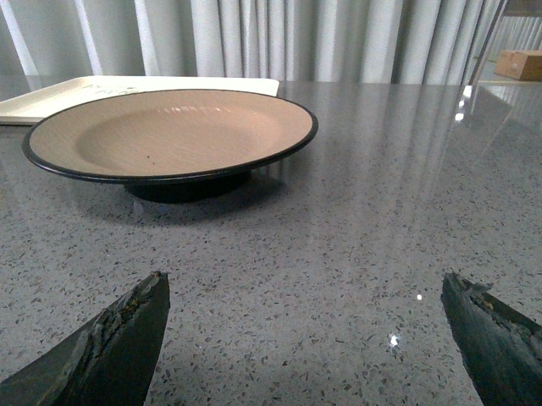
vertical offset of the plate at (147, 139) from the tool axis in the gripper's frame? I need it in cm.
3.4 cm down

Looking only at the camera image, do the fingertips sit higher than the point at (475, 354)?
yes

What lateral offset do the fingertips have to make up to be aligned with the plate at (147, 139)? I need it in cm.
12.6 cm left

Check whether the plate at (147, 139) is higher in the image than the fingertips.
yes

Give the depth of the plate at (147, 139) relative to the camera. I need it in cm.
31.9 cm

